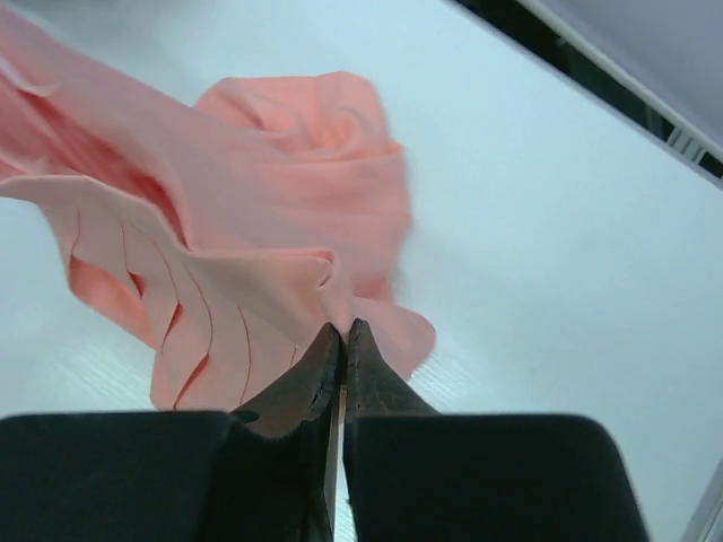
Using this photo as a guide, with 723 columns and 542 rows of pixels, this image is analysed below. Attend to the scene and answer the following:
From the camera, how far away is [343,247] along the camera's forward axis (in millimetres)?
418

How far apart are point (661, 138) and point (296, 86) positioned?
1.314 feet

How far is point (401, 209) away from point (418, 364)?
0.150 meters

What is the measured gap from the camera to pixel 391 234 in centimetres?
43.4

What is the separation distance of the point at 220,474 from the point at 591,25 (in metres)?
0.592

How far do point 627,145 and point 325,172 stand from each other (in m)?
0.321

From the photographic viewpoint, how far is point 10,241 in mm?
412

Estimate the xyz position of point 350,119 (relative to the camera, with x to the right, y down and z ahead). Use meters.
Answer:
(-0.013, -0.152, 0.436)

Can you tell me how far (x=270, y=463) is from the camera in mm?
45

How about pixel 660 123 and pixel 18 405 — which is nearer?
pixel 18 405

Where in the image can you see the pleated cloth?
[260,226]

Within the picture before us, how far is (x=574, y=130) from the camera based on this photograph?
0.467 metres

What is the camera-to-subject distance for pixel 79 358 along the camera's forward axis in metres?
0.401

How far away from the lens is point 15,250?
41.1cm

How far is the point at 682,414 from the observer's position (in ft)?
1.416

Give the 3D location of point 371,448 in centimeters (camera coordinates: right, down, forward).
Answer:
(0.1, 1.3, 3.2)
